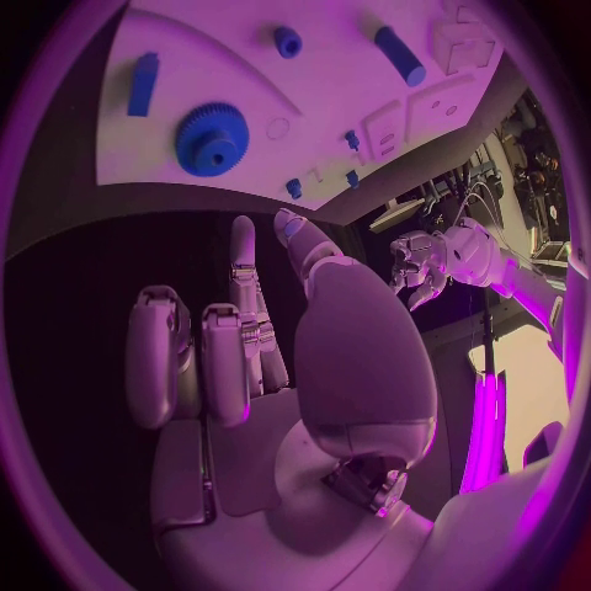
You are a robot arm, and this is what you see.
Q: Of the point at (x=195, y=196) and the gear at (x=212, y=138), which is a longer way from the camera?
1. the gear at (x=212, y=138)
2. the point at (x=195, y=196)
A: 2. the point at (x=195, y=196)
